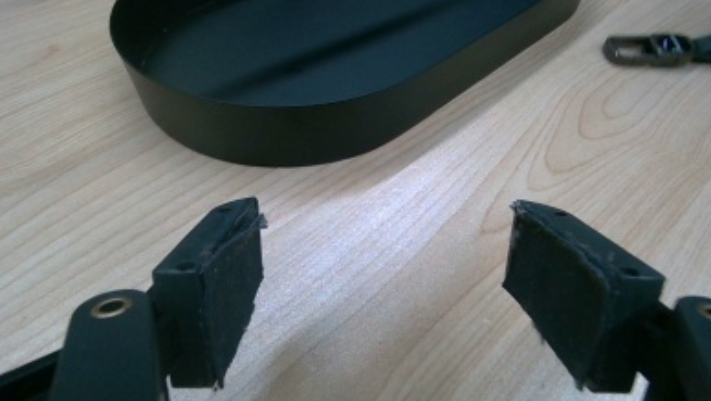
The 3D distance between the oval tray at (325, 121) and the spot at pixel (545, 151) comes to 9.6 cm.
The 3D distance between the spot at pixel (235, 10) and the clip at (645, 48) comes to 22.7 cm.
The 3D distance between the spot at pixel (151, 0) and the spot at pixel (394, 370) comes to 20.3 cm.
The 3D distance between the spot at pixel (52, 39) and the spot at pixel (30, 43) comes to 1.0 cm.
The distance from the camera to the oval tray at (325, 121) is 14.4 cm.
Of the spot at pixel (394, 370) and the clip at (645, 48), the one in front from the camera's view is the spot at pixel (394, 370).
